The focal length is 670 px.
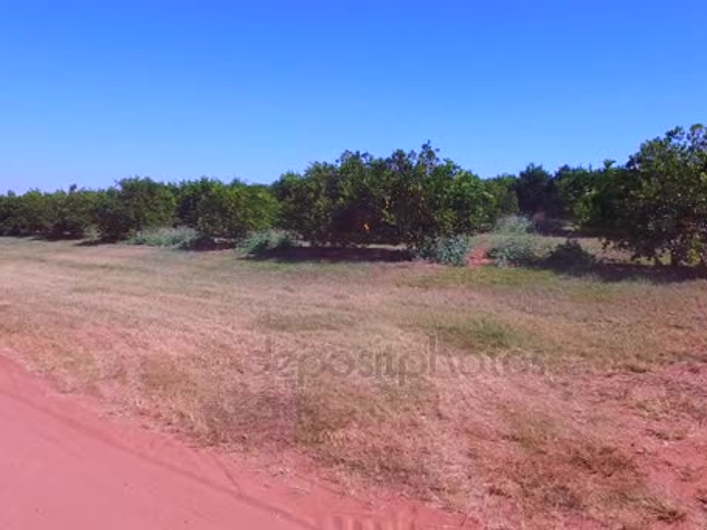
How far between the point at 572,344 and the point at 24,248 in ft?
77.6

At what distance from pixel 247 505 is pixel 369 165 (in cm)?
1509

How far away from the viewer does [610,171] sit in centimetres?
1500

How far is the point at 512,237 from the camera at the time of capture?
2153 cm

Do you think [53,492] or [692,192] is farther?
[692,192]

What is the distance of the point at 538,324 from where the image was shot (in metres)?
9.16

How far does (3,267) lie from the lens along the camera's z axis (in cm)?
1886

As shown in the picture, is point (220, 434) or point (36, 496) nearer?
point (36, 496)

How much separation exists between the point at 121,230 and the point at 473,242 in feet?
47.7

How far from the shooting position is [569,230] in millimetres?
28962

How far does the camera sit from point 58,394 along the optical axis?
674cm

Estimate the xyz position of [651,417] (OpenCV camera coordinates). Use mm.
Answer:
(2618, 1340, 5749)

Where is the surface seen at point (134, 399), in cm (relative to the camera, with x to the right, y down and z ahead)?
(-207, 127, 651)

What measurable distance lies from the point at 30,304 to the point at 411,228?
9254 millimetres

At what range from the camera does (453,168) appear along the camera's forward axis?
17.4 meters

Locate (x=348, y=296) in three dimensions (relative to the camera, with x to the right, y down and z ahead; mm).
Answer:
(-90, 572, 12139)

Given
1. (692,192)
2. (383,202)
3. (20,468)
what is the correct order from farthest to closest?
(383,202), (692,192), (20,468)

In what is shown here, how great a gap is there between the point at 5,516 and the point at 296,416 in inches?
91.5

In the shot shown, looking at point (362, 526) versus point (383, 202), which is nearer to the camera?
point (362, 526)

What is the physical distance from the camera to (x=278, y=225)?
21456 millimetres

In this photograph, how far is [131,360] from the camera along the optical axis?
7810 millimetres

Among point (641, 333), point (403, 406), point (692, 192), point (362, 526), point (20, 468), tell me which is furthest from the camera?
point (692, 192)

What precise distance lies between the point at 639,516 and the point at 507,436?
1.41 meters
